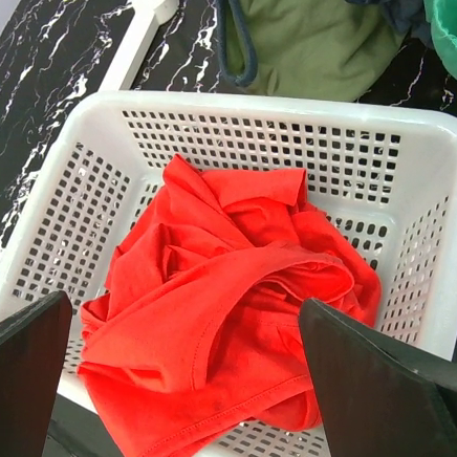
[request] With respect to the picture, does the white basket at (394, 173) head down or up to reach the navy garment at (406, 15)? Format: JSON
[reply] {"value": "up"}
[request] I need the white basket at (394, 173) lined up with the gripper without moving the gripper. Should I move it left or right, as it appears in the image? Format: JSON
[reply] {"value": "left"}
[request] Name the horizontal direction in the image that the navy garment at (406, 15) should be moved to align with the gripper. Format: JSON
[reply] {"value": "left"}
